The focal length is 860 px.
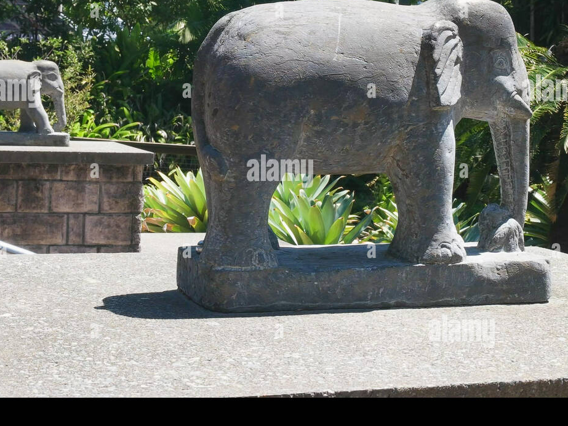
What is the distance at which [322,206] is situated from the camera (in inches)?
236

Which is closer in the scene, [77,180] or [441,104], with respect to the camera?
[441,104]

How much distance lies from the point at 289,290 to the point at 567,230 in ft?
15.3

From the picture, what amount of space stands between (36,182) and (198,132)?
10.0 feet

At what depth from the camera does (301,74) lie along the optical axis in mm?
2777

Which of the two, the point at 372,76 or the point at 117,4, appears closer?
the point at 372,76

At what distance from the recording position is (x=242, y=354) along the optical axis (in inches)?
96.0

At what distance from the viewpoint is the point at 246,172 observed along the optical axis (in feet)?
9.28

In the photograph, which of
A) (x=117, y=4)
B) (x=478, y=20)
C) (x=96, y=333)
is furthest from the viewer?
(x=117, y=4)

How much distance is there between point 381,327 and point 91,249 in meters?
3.50

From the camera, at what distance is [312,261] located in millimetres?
3132

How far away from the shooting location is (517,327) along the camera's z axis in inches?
112

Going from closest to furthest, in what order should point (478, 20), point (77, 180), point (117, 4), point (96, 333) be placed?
point (96, 333), point (478, 20), point (77, 180), point (117, 4)

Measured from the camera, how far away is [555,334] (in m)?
2.77

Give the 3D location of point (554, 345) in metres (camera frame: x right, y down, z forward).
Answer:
(0.83, 0.40, 2.64)

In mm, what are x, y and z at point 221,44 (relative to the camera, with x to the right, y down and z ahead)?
(-206, -557, 2847)

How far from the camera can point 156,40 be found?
50.1 feet

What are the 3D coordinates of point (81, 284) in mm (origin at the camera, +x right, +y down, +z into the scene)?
(-777, 273, 3309)

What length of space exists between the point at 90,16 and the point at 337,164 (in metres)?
13.6

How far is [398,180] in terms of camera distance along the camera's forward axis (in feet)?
10.2

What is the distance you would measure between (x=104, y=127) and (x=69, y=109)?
802 millimetres

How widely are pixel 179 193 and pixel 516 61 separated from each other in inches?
169
